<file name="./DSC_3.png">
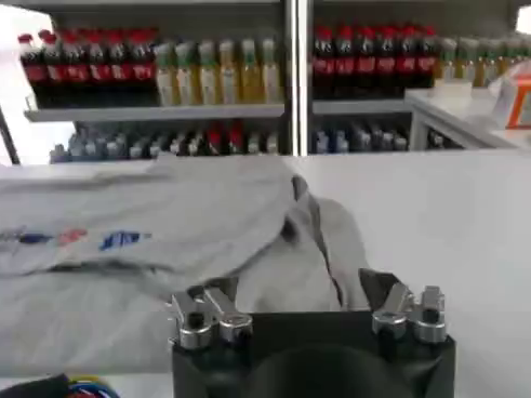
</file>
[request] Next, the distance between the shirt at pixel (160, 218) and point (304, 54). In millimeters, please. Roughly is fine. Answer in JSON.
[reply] {"result_mm": 849}
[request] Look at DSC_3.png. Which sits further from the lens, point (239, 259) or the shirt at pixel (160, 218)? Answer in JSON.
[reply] {"result": "shirt at pixel (160, 218)"}
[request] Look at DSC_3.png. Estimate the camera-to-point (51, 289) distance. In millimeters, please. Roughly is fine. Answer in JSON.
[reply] {"result_mm": 292}
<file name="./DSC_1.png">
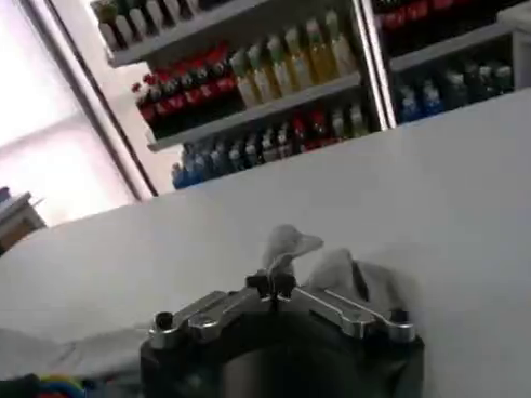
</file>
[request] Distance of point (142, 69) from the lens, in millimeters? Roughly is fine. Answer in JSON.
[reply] {"result_mm": 1977}
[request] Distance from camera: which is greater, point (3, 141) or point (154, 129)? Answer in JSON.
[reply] {"result": "point (3, 141)"}
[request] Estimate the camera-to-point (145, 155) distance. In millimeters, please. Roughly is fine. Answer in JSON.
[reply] {"result_mm": 2264}
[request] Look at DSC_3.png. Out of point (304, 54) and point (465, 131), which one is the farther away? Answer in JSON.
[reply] {"result": "point (304, 54)"}
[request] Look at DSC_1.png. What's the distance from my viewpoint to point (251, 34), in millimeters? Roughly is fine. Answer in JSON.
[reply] {"result_mm": 1549}
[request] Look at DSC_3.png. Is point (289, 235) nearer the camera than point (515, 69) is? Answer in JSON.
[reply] {"result": true}
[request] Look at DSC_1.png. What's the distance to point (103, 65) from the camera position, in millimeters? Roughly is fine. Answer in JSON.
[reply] {"result_mm": 2027}
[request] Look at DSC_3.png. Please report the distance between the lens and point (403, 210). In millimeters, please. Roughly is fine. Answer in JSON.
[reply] {"result_mm": 385}
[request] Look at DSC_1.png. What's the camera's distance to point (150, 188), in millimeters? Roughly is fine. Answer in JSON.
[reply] {"result_mm": 1496}
